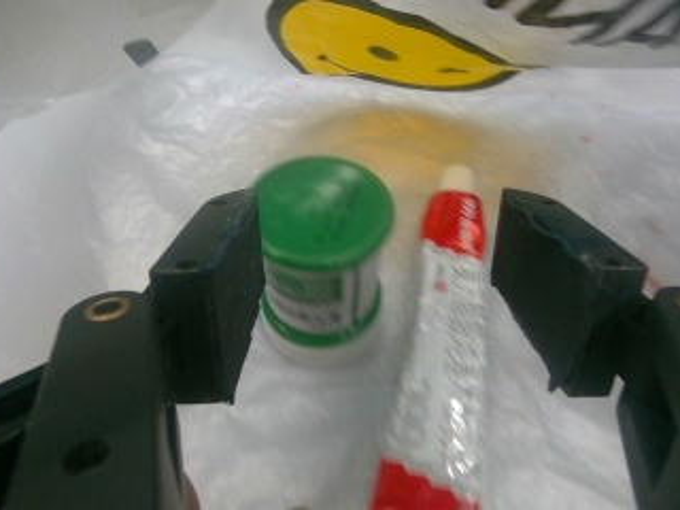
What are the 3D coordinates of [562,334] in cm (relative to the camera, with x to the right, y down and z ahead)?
(4.2, 1.5, 8.5)

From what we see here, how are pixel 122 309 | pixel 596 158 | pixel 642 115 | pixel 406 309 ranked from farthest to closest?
pixel 642 115 → pixel 596 158 → pixel 406 309 → pixel 122 309

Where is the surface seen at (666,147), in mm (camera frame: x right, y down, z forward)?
(162, -53, 222)

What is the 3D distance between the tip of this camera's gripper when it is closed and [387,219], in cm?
1.3

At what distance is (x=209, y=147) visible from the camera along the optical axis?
0.689ft

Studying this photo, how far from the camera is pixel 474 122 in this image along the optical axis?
22.9cm

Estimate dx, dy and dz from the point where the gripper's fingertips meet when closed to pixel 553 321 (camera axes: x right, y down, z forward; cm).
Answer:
(3.3, 1.7, -2.0)

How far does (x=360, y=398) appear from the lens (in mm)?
142

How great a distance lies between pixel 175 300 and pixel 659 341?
3.02 inches

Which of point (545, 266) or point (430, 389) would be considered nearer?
point (545, 266)

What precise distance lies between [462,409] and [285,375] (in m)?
0.055

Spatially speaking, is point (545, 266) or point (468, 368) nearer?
point (545, 266)

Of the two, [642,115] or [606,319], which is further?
[642,115]

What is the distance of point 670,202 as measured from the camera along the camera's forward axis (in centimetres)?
19.8

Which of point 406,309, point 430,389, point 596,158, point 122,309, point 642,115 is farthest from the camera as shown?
point 642,115

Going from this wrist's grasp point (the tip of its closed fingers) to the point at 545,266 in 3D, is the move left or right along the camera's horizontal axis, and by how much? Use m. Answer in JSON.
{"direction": "right", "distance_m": 0.032}

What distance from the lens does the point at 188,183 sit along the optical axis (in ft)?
0.643

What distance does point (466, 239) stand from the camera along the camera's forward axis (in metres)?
0.163

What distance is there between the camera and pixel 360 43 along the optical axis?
0.186 m

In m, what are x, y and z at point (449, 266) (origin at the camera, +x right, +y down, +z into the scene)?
(0.038, 0.004, 0.158)

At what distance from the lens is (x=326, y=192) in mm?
124

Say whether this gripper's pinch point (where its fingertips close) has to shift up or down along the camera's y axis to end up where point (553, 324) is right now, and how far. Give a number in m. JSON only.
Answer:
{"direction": "down", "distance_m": 0.018}

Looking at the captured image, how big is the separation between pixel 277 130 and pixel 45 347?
0.130 metres

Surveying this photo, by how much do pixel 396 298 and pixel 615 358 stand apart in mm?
89

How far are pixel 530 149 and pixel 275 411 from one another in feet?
0.547

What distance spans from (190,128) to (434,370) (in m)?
0.157

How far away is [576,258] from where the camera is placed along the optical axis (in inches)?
3.14
